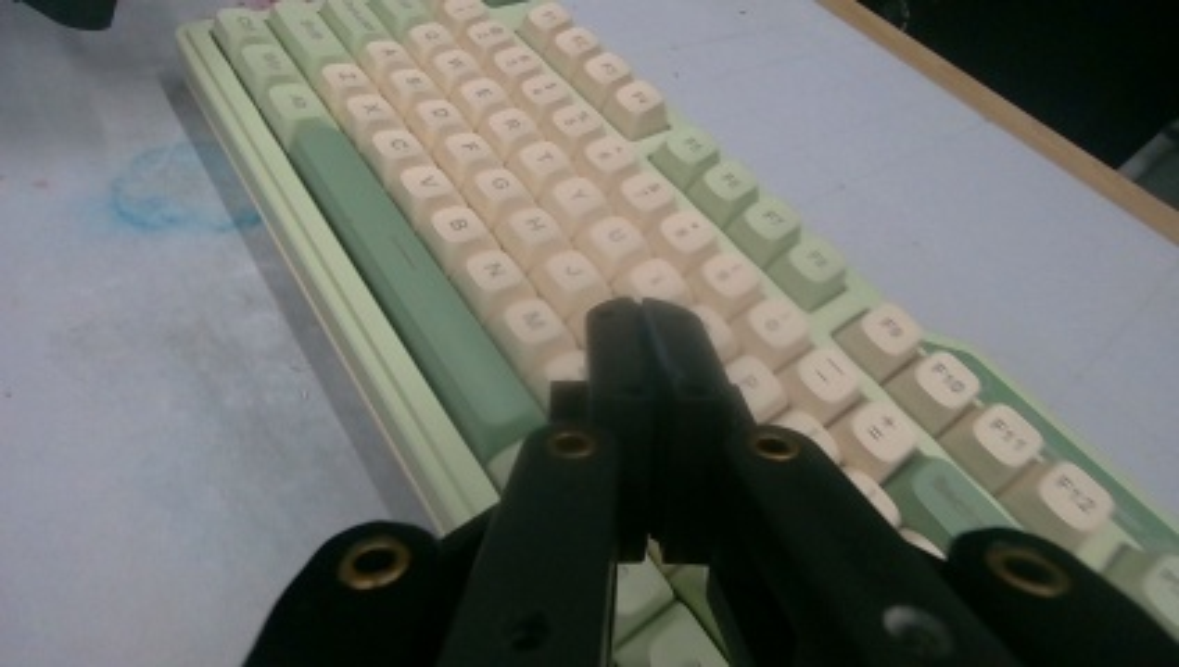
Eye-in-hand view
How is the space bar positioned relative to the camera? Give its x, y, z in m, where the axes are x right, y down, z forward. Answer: (-0.023, 0.016, 0.137)
